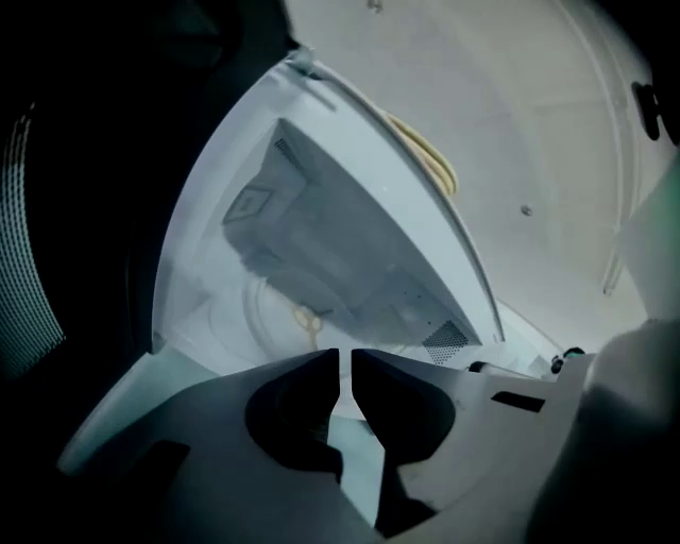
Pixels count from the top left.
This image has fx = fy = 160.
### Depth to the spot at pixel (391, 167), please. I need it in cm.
6.2

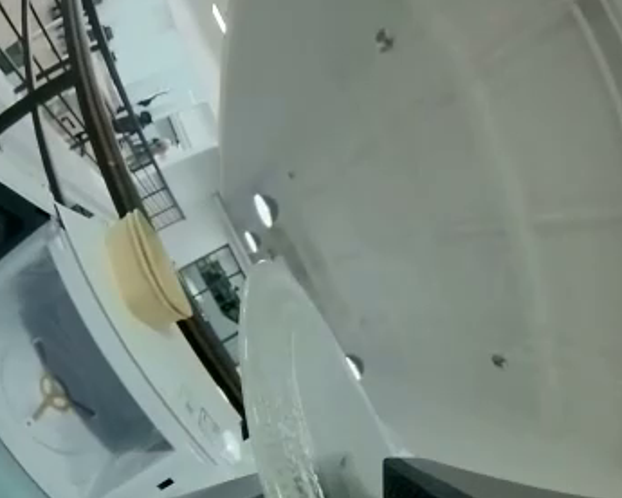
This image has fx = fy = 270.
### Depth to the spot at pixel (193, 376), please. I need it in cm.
43.6

